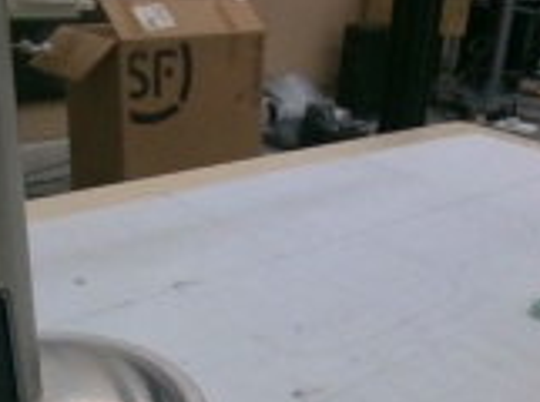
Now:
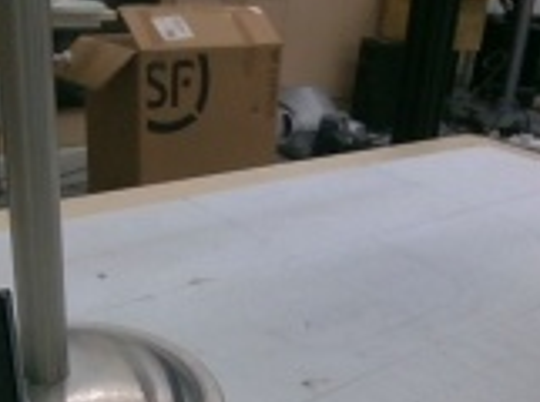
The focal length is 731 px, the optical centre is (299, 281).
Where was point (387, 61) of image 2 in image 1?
[372, 47]
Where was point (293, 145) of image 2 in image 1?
[279, 135]
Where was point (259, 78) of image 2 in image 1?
[243, 66]
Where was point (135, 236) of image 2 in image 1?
[115, 237]
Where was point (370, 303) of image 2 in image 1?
[362, 303]
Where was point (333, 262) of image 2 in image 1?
[323, 261]
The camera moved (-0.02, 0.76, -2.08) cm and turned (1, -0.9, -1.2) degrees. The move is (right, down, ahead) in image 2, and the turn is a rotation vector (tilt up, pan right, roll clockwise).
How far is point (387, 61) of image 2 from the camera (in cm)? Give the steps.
Same point in image 1: (372, 47)
Lens distortion: small
With the camera's turn undone = (372, 47) rotated by (-1, 0.9, 1.2) degrees = (388, 62)
Shift in x = 388 - 387 = 1 px, too small to triangulate
Depth ~ 339.3 cm
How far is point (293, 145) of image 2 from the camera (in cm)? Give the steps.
Same point in image 1: (279, 135)
Lens distortion: small
With the camera's turn undone = (279, 135) rotated by (-1, 0.9, 1.2) degrees = (293, 148)
Shift in y = 148 - 145 = 3 px, too small to triangulate
Depth ~ 289.0 cm
